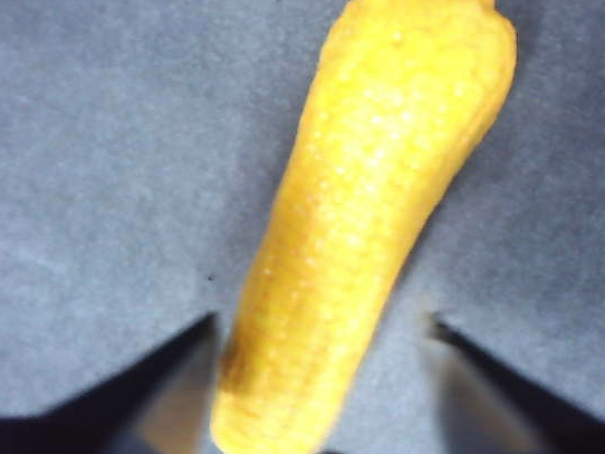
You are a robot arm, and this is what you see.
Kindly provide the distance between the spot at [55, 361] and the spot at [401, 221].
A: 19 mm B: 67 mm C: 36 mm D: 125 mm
D: 125 mm
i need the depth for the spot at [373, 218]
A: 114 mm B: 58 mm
A: 114 mm
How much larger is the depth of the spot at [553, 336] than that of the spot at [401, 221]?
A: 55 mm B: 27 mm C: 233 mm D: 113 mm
B: 27 mm
